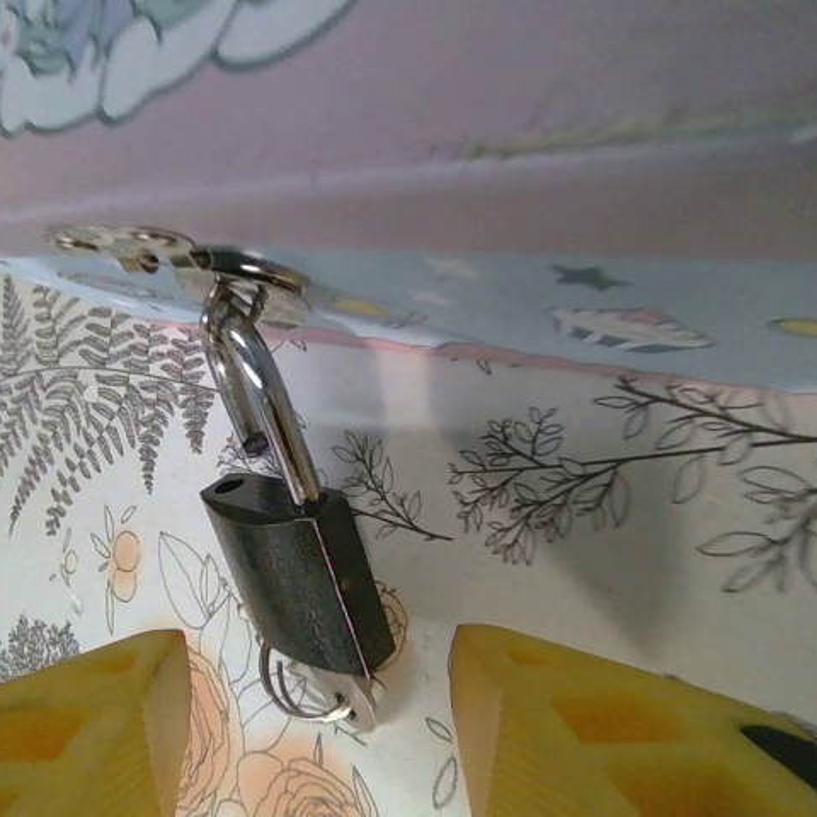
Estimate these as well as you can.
In standard image coordinates, where y grows downward, which of the padlock or the silver shackle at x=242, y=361 has the larger y value? the padlock
Pushing it away from the image centre, which direction does the silver shackle go: left or right? left
